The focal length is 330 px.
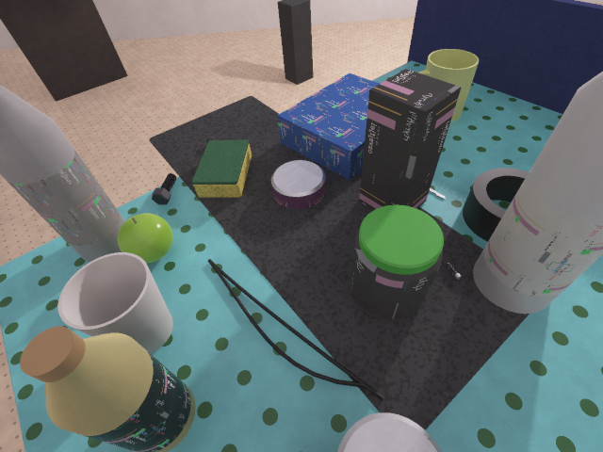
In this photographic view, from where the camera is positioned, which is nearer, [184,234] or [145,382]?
[145,382]

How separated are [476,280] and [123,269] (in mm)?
414

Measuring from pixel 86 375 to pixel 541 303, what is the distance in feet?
1.405

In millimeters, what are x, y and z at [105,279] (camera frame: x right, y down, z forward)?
(-214, 58, 360)

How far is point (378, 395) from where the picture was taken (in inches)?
13.01

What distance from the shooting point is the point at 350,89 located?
626 mm

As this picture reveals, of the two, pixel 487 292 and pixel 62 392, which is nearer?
pixel 62 392

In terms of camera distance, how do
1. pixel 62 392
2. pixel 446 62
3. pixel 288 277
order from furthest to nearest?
1. pixel 446 62
2. pixel 288 277
3. pixel 62 392

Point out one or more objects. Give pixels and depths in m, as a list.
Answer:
- box [404,138]: 0.381 m
- can [299,185]: 0.497 m
- sponge [222,169]: 0.534 m

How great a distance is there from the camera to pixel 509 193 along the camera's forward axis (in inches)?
19.10

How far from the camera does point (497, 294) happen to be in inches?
14.90

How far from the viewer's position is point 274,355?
14.51 inches

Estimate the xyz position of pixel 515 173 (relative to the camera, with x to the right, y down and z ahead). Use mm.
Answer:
(303, -74, 465)

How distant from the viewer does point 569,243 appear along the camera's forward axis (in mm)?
286

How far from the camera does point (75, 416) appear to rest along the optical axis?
215 mm

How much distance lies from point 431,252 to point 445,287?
12.1cm

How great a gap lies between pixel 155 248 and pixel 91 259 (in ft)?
0.369

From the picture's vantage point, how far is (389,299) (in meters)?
0.347
